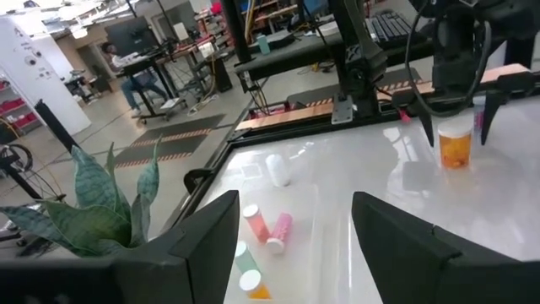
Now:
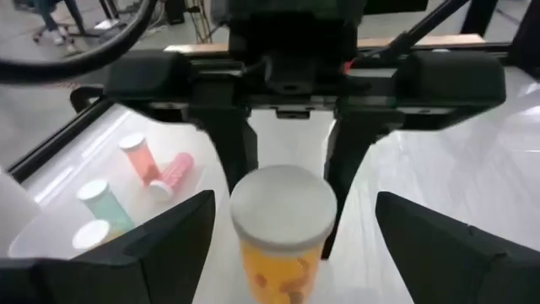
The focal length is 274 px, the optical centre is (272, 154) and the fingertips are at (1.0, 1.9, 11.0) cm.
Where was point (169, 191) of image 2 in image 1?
[281, 244]
